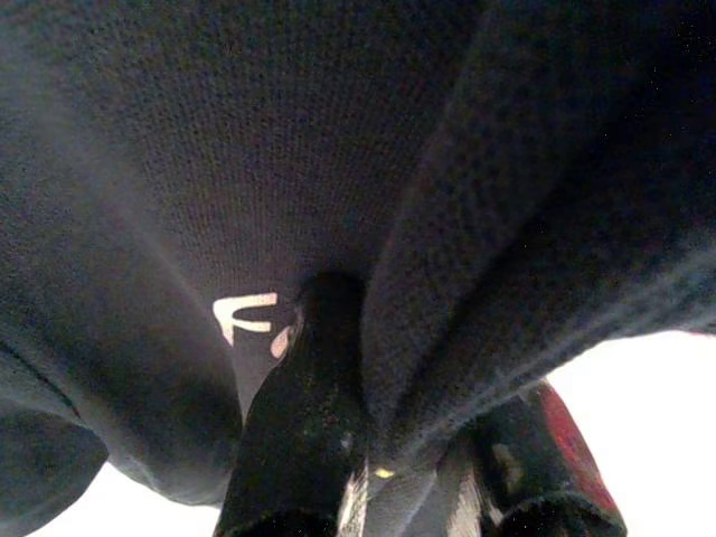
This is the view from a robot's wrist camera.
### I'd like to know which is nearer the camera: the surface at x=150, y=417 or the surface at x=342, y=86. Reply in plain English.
Should be the surface at x=342, y=86.

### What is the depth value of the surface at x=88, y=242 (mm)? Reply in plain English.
Somewhere near 103 mm.

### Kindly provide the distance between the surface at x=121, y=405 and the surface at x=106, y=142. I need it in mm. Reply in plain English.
Approximately 108 mm.

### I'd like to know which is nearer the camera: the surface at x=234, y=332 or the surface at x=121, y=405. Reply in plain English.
Looks like the surface at x=234, y=332.

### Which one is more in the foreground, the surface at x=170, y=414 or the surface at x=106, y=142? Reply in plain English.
Going with the surface at x=106, y=142.

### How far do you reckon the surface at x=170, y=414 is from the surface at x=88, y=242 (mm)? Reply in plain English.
About 85 mm, straight-line.

